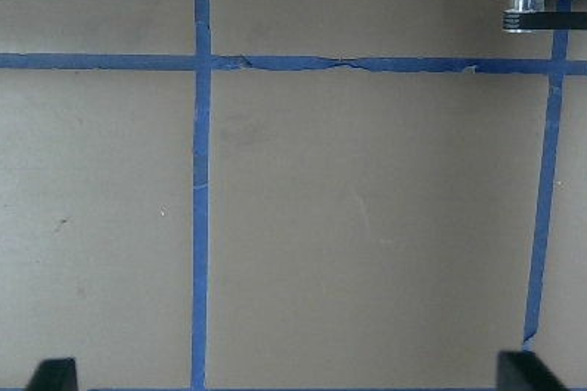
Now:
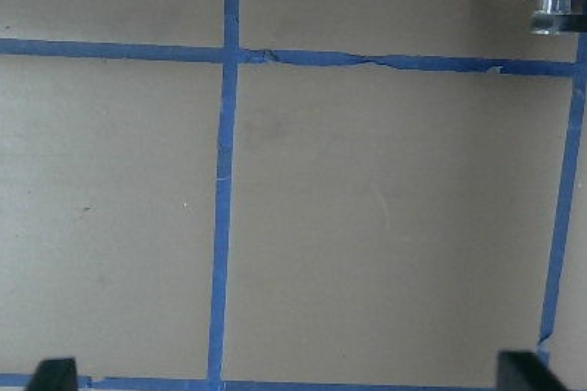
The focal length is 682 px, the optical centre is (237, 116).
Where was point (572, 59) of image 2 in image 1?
[548, 56]
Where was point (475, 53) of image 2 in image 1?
[450, 53]
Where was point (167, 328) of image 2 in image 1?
[149, 338]
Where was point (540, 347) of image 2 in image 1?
[524, 346]
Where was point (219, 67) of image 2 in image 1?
[192, 74]
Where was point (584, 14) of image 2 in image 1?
[558, 10]
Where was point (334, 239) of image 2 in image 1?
[314, 244]
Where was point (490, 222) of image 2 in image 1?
[471, 222]
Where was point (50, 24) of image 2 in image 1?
[20, 36]
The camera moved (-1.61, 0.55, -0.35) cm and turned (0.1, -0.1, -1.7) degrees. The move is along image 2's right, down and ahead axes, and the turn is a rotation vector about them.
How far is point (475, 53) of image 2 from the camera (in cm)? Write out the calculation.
Match in image 1: (450, 53)
Lens distortion: small
Corrected for the turn = (450, 53) rotated by (-0.1, 0.1, 1.7) degrees = (453, 61)
Shift in x = 453 − 475 = -22 px
Pixels from centre = 453 − 237 = 216 px
Depth = (focal length × move right − pixels from centre × move ahead) / shift = (682 × (-1.61) − 216 × (-0.35)) / (-22) = (-1098.02 − (-75.6)) / (-22) = -1022.42 / (-22) = 46.5 cm
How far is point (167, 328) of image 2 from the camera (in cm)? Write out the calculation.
Match in image 1: (149, 338)
Lens distortion: small
Corrected for the turn = (149, 338) rotated by (-0.1, 0.1, 1.7) degrees = (144, 337)
Shift in x = 144 − 167 = -23 px
Pixels from centre = 144 − 237 = -93 px
Depth = (focal length × move right − pixels from centre × move ahead) / shift = (682 × (-1.61) − (-93) × (-0.35)) / (-23) = (-1098.02 − 32.55) / (-23) = -1130.57 / (-23) = 49.2 cm
